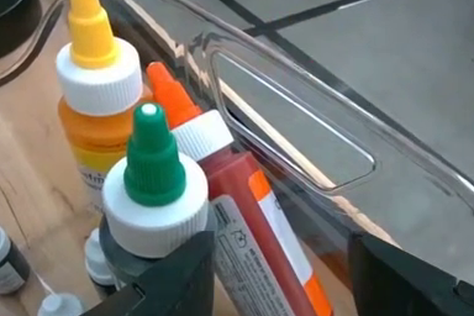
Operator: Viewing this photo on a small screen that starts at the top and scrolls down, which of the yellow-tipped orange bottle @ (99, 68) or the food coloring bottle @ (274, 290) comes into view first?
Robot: The yellow-tipped orange bottle.
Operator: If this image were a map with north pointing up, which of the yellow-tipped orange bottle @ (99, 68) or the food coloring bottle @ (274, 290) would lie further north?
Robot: The yellow-tipped orange bottle.
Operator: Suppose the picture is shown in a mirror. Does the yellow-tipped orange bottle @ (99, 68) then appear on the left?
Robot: No.
